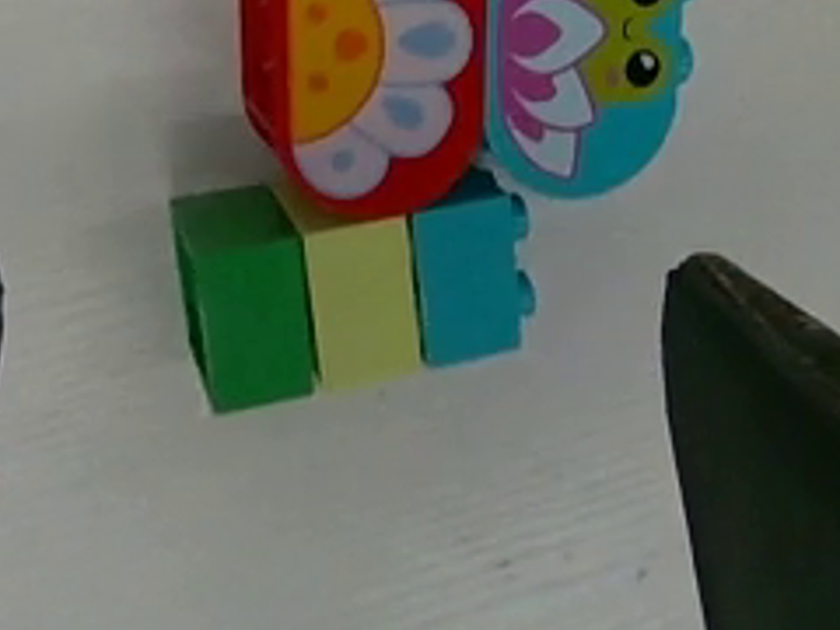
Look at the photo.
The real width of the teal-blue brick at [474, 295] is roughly 2 centimeters.
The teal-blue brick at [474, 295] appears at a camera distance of 25 centimeters.
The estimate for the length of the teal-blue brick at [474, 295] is 3 centimeters.
